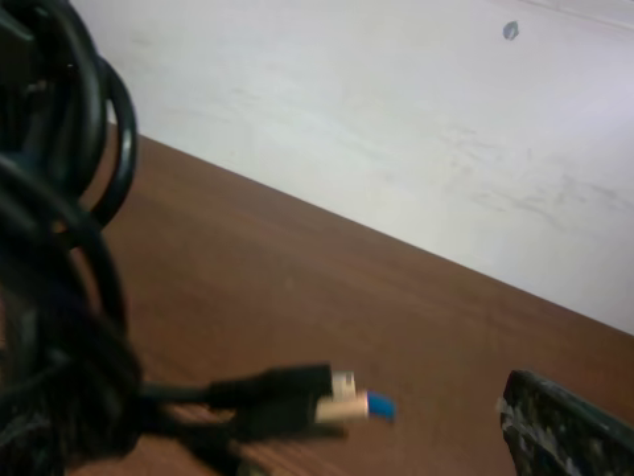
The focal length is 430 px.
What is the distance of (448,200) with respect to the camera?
0.647 meters

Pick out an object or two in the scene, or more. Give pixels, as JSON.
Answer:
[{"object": "dark coils", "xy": [52, 251]}, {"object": "blue-tongued plug", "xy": [353, 399]}]

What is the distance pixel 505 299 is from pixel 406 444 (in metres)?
0.313

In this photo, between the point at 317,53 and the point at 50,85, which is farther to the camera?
the point at 317,53

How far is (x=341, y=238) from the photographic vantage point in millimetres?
680

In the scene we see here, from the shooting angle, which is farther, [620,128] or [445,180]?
[445,180]

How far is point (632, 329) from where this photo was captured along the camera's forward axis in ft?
2.146

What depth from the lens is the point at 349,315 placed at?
21.90 inches

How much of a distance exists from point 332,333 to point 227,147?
1.258 ft

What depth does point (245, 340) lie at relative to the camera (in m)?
0.488

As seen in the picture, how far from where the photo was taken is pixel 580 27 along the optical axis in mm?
489

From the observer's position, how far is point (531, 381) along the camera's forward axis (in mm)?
86

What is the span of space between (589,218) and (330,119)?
38.3cm

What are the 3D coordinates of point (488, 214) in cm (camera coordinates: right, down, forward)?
(25.0, -3.4, 63.8)

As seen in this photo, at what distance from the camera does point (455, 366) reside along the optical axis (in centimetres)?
53.1

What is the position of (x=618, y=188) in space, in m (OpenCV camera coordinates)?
(0.385, -0.063, 0.561)

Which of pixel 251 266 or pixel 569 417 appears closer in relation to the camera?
pixel 569 417

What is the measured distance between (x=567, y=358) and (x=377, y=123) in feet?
1.356
